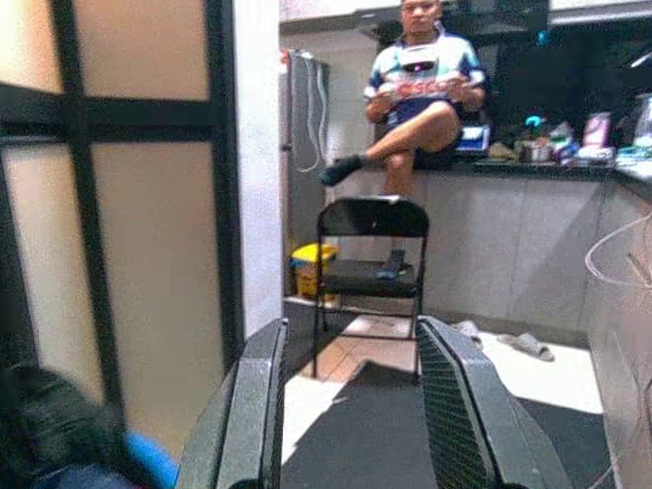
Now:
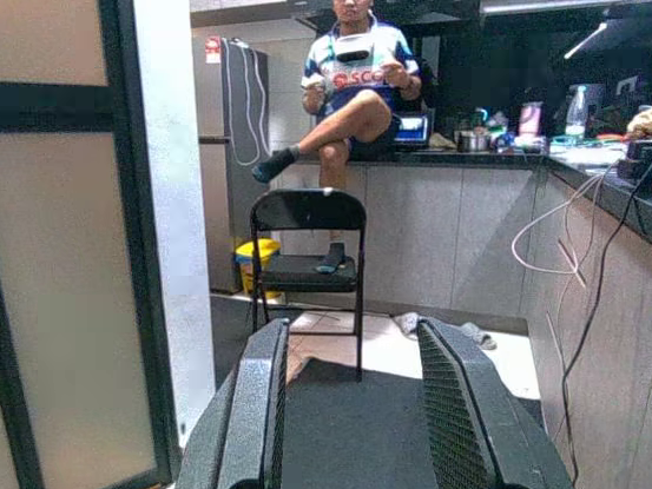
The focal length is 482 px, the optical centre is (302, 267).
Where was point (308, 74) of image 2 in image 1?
[374, 84]
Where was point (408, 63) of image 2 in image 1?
[473, 73]
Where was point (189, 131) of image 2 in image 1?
[271, 141]
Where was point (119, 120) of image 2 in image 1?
[216, 131]
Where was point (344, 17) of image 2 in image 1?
[411, 28]
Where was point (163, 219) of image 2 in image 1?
[247, 223]
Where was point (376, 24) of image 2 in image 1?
[443, 35]
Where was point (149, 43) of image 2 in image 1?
[244, 60]
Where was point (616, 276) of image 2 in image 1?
out of view
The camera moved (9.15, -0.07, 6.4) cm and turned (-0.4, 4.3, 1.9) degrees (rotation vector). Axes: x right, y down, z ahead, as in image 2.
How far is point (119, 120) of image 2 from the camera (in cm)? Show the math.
Match in image 1: (216, 131)
Lens distortion: small
With the camera's turn undone = (216, 131) rotated by (0.4, -4.3, -1.9) degrees = (173, 129)
Parallax in x = 173 - 119 = 54 px
Pixels from centre = 173 - 302 = -129 px
Depth = (focal length * move right - pixels from centre * move ahead) / parallax = (482 * 9.15 - (-129) * 6.4) / 54 = (4410.3 - (-825.6)) / 54 = 5235.9 / 54 = 97.0 cm
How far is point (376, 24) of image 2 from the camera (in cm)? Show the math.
Match in image 1: (443, 35)
Lens distortion: small
With the camera's turn undone = (443, 35) rotated by (0.4, -4.3, -1.9) degrees = (397, 31)
Parallax in x = 397 - 376 = 21 px
Pixels from centre = 397 - 302 = 95 px
Depth = (focal length * move right - pixels from centre * move ahead) / parallax = (482 * 9.15 - 95 * 6.4) / 21 = (4410.3 - 608) / 21 = 3802.3 / 21 = 181.1 cm
